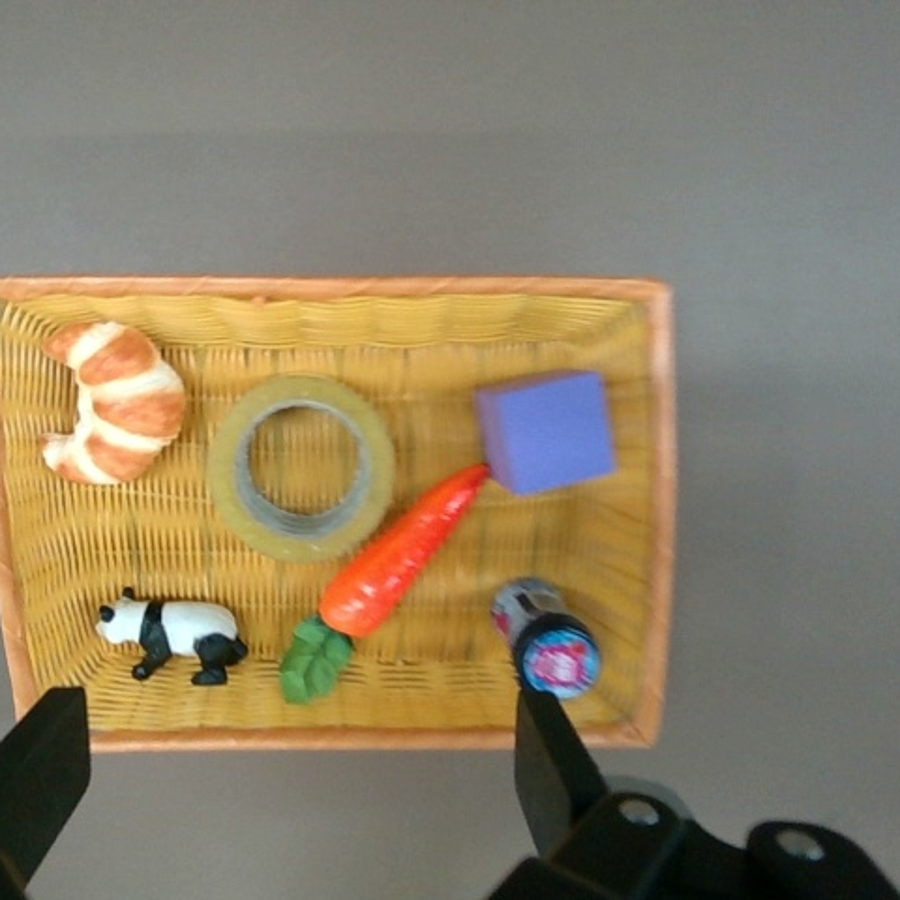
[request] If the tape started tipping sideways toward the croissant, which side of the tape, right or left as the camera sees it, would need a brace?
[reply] Left.
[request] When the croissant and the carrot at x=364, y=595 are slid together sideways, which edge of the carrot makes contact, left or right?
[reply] Left.
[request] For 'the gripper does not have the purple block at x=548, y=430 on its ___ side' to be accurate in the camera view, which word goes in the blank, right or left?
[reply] Left.
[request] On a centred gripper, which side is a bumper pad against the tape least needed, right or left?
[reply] Right.
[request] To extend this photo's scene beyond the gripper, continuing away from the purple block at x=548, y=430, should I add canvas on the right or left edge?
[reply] Left.
